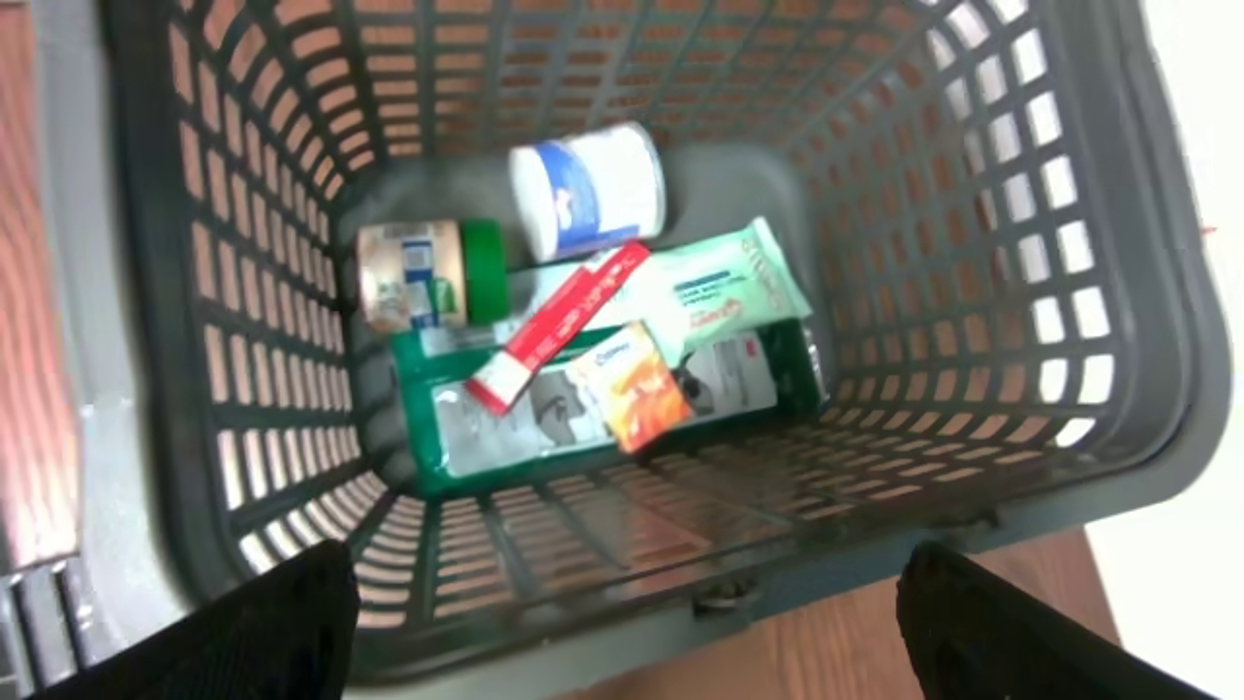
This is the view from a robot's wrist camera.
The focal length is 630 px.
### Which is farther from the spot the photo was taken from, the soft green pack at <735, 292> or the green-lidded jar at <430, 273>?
The soft green pack, it's more distant.

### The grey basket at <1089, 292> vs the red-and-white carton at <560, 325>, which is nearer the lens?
The grey basket, I think.

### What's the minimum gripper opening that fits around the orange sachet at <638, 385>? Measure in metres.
About 0.051 m, judging by the image.

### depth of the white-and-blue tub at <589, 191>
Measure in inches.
About 15.4 in.

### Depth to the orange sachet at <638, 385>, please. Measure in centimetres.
I'd say 41.8 cm.

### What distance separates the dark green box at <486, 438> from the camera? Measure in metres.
Its depth is about 0.414 m.

